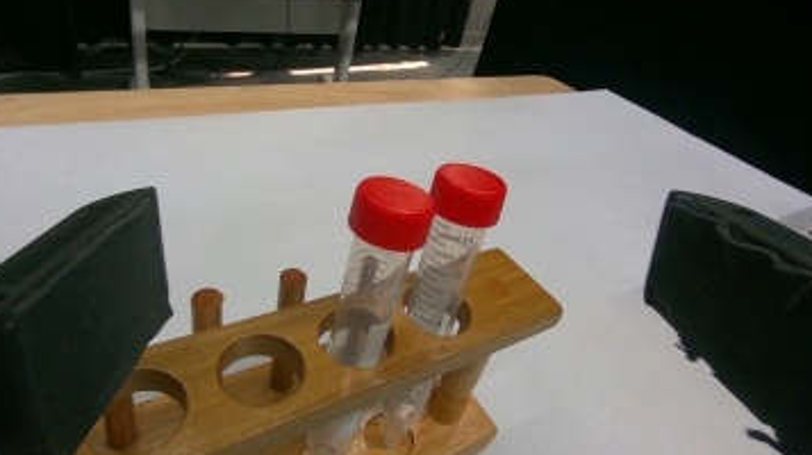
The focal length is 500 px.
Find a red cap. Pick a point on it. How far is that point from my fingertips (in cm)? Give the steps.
Where the fingertips would meet: at (401, 222), depth ≈ 11.4 cm
Red cap: at (390, 214), depth ≈ 11.7 cm
Forward = object depth − fingertip depth = 11.7 − 11.4 = 0.3 cm
Right of the fingertips ≈ -0.2 cm
Down from the fingertips ≈ -0.2 cm
Total distance = √(forward² + right² + down²) = √(0.3² + (-0.2)² + (-0.2)²) = 0.4 cm
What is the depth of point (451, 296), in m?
0.150
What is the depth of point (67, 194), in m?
0.300
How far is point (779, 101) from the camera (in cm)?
92.7
